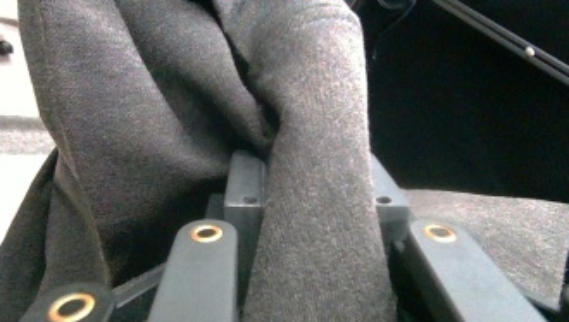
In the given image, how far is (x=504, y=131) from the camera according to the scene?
123.6cm

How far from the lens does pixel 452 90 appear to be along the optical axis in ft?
4.448

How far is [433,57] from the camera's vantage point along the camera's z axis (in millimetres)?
1411

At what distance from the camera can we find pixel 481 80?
1.276m

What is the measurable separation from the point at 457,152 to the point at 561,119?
1.003ft

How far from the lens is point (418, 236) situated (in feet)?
0.236

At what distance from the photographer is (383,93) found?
1.553m

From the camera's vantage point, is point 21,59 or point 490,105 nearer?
point 490,105

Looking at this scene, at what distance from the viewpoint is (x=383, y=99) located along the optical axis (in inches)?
61.03

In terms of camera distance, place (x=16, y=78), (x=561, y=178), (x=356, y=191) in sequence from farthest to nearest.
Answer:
(x=16, y=78)
(x=561, y=178)
(x=356, y=191)

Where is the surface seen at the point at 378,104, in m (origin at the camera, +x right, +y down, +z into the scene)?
(0.384, -0.235, 1.564)

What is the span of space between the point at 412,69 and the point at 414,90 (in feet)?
0.272

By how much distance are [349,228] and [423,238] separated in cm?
1.3

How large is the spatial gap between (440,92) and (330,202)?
144.7 cm

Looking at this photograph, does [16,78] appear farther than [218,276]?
Yes

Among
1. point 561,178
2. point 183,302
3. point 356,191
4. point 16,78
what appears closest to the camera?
point 183,302

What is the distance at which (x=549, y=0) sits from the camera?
1129 millimetres

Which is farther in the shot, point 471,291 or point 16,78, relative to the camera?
point 16,78

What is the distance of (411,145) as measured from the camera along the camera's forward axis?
1453 mm

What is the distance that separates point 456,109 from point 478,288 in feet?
4.656

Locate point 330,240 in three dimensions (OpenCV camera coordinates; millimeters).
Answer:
(9, 15, 72)

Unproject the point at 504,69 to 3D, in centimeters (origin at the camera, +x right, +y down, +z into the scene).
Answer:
(69.3, -29.0, 121.8)

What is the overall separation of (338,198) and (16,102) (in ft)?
5.124
